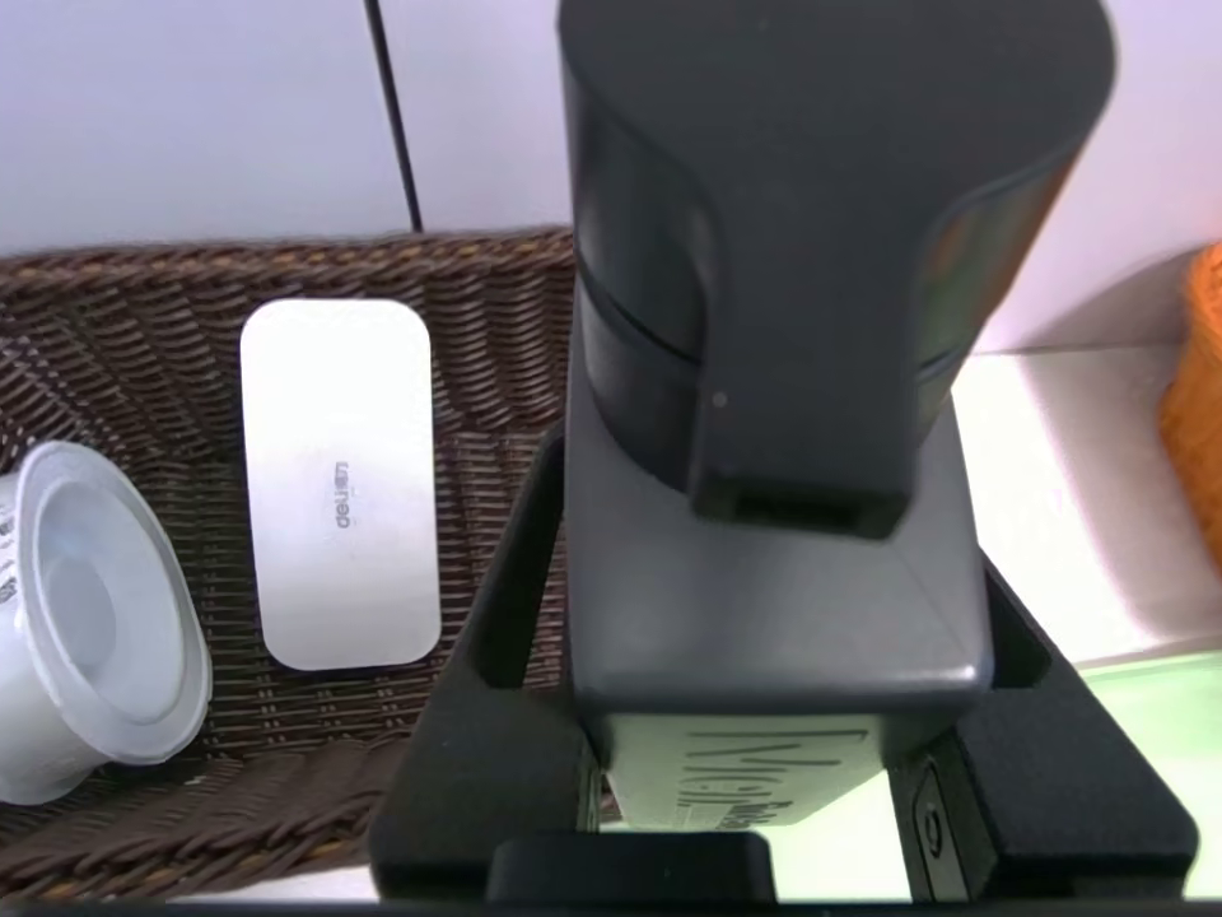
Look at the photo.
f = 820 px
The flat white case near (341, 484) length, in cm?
around 13.1 cm
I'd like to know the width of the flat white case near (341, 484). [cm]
around 6.1 cm
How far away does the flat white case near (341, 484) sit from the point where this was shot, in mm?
around 281 mm
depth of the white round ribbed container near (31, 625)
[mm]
around 221 mm
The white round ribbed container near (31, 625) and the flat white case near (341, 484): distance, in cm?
around 9.4 cm
